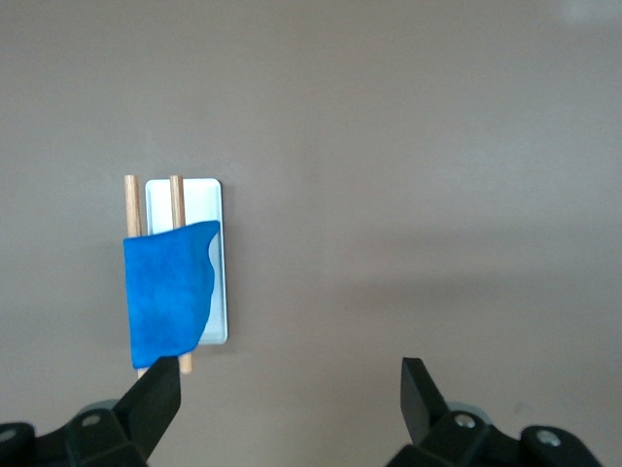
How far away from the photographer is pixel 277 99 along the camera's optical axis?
54.3 centimetres

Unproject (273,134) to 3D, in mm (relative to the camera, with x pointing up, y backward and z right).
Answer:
(149, -547, -59)

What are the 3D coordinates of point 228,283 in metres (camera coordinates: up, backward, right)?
(-0.068, -0.562, -0.127)

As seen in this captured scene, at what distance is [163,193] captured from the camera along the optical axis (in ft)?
1.760

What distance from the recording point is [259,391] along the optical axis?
576 millimetres

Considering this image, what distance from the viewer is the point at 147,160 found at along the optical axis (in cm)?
54.4

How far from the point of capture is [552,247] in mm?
573

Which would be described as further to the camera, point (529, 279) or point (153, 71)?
point (529, 279)

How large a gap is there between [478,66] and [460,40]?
4.7cm

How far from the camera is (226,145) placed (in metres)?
0.546

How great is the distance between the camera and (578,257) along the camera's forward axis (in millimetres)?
576

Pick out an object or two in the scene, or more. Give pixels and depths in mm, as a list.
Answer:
- towel [166,292]: 435 mm
- rods [130,198]: 414 mm

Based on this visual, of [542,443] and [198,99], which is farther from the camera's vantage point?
[198,99]

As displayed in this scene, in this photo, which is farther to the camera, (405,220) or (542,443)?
(405,220)

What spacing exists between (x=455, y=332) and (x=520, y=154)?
0.939ft

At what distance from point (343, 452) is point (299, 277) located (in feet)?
0.941

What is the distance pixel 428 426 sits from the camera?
11.4 centimetres

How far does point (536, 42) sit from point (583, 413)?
1.899 ft
